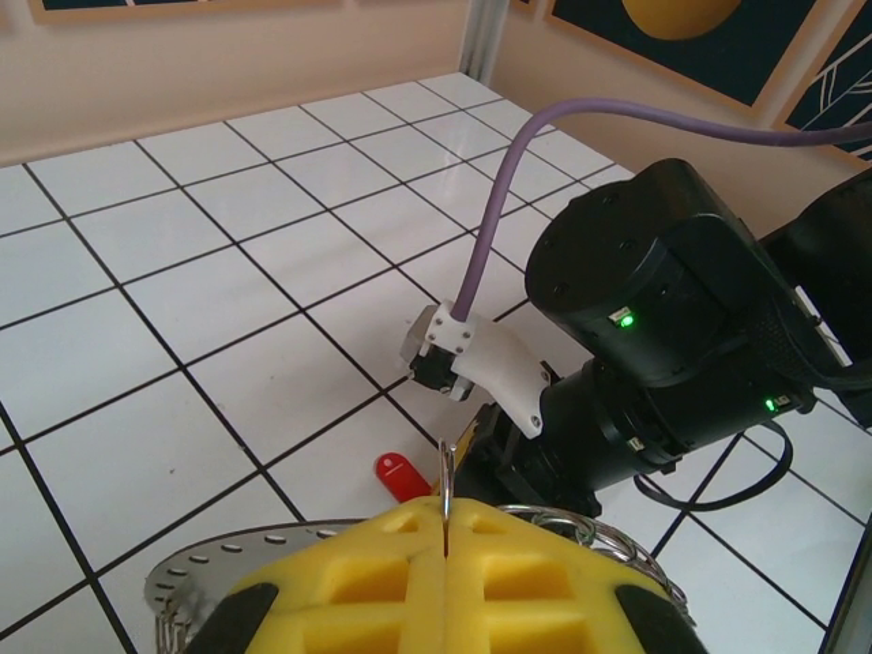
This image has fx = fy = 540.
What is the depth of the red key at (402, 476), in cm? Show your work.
Physical size ~ 2.2 cm
Edges: (388, 490), (414, 467)
Size in pixels = sqrt((414 - 388)**2 + (490 - 467)**2) = 35 px
Depth = focal length * physical size / size in pixels = 540 * 2.2 / 35 = 33.9 cm
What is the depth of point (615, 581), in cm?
6.5
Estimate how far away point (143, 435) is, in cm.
33.3
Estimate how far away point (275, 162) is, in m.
0.57
